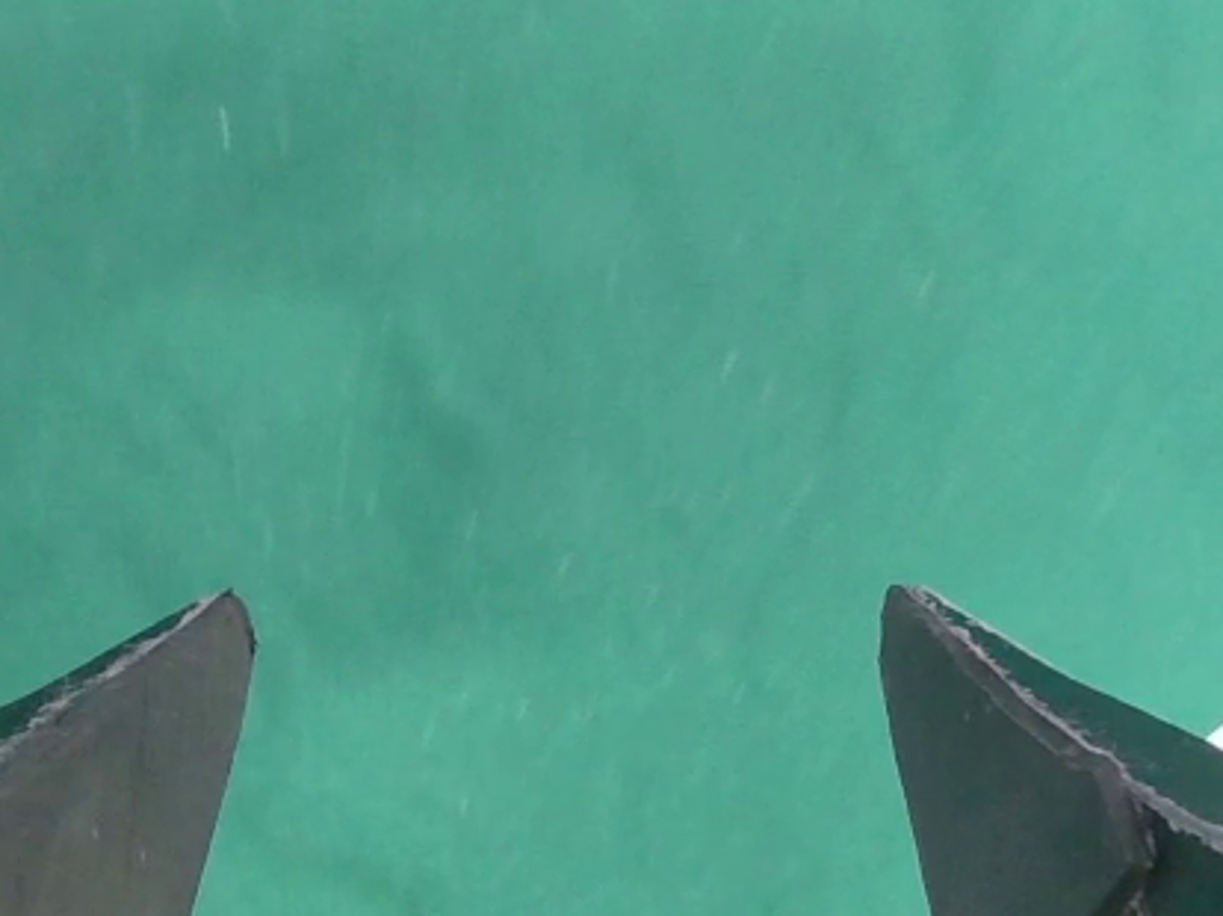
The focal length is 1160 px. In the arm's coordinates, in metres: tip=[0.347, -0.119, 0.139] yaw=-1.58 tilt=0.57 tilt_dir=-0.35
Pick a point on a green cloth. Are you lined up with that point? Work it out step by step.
Green cloth: pixel (556, 193)
Going straight down, the gripper lands at: (473, 362)
Offset right in the picture ≈ 0.020 m
Offset up in the picture ≈ 0.038 m
Picture right, in the arm's axes = (cos(yaw), sin(yaw)) = (cos(-1.58), sin(-1.58)) = (-0.009, -1.000)
Picture up, in the arm's axes = (-sin(yaw), cos(yaw)) = (1.000, -0.009)
Move = offset right × picture right + offset up × picture up = 0.020 × (-0.009, -1.000) + 0.038 × (1.000, -0.009) = (0.038, -0.020) m
New position = tip + move = (0.347, -0.119) + (0.038, -0.020) = (0.385, -0.139) m
Distance to move = √(0.038² + (-0.020)²) = 0.043 m
Lined up (within 0.02 m)? 0.043 ≥ 0.02, so no
